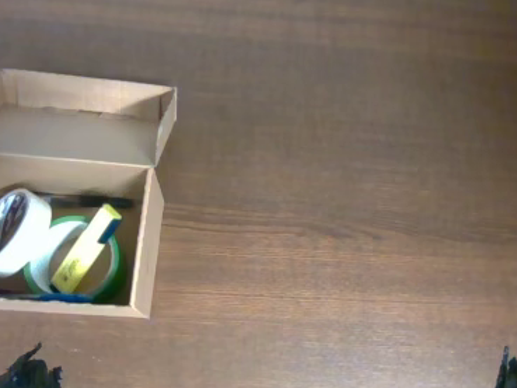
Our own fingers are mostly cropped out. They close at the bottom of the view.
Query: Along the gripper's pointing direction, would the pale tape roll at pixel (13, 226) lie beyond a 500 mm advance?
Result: no
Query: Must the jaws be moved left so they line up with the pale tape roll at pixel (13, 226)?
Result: yes
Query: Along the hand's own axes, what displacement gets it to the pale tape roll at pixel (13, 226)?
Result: left by 260 mm, down by 119 mm and forward by 323 mm
